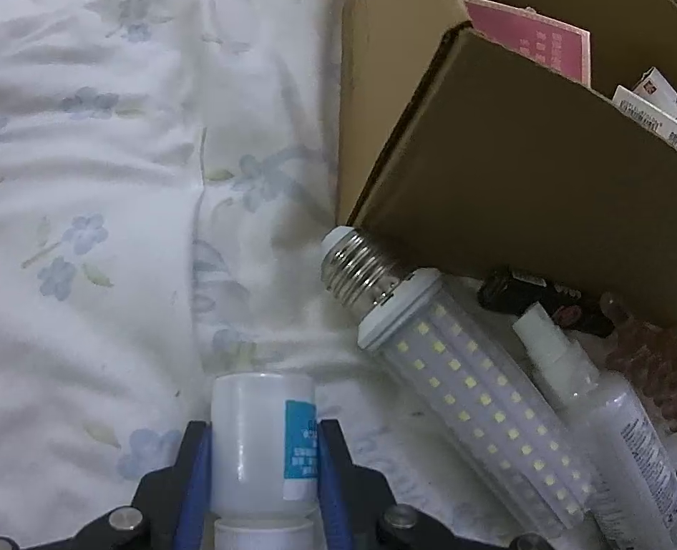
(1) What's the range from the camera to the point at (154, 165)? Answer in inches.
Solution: 5.9 in
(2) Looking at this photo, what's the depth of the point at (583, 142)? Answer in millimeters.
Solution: 92 mm
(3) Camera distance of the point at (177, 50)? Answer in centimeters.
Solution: 17.6 cm
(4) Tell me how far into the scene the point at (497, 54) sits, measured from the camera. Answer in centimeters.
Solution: 7.5 cm
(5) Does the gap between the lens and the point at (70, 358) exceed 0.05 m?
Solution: yes
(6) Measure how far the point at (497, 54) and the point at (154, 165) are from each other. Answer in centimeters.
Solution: 12.3 cm
